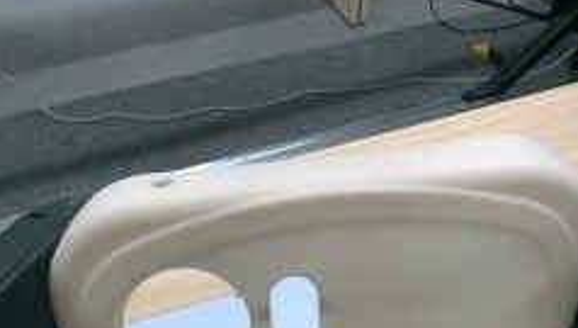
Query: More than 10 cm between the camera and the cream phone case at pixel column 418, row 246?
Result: Nope.
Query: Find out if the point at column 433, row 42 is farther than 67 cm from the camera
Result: Yep.
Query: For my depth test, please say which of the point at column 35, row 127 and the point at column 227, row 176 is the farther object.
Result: The point at column 35, row 127.
